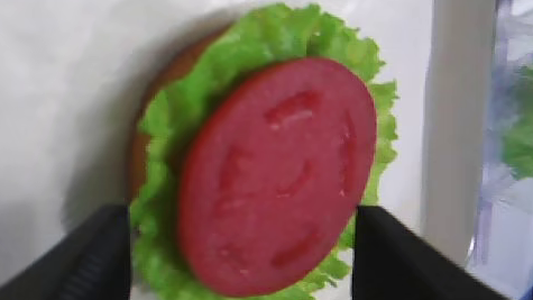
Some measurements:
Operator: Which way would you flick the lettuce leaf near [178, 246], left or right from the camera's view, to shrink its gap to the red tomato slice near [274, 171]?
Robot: right
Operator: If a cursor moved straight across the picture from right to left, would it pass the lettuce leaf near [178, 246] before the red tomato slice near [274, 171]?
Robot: no
